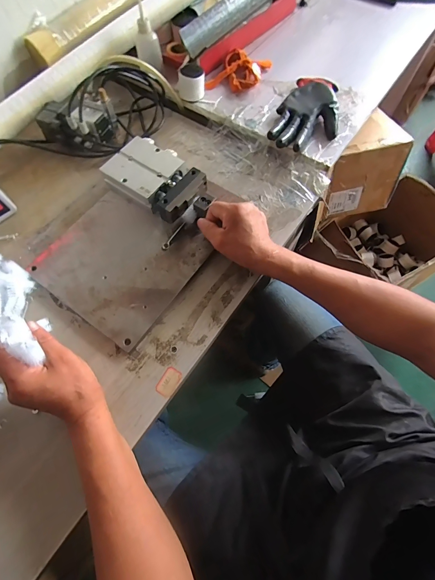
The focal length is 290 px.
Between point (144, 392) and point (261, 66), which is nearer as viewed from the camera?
point (144, 392)

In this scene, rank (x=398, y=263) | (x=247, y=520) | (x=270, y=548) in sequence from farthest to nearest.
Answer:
(x=398, y=263) → (x=247, y=520) → (x=270, y=548)

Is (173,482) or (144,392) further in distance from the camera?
(173,482)

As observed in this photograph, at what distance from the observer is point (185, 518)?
18.42 inches

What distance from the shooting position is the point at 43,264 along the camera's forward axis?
469 millimetres

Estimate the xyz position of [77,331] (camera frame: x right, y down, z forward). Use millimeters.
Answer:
(-208, 61, 431)

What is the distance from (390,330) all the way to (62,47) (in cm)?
76.6

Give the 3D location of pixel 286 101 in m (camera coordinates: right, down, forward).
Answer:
(0.134, -0.369, 0.568)

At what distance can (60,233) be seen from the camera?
0.497 m

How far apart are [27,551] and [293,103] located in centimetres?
78.6

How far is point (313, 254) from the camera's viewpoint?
91.6cm

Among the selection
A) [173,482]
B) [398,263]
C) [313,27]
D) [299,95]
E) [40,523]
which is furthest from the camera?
[398,263]

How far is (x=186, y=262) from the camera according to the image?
457mm

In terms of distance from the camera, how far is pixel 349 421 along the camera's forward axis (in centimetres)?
47.2

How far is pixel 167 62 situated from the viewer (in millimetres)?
620

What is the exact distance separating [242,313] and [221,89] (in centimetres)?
68.5

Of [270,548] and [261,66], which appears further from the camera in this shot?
[261,66]

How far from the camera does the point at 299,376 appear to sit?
525 mm

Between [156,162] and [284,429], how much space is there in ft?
1.683

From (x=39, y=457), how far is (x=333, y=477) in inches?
15.65

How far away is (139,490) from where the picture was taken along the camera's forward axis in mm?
326

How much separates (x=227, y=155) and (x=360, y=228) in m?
0.825

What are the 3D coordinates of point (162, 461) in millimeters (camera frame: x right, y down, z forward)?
(-102, 315, 535)
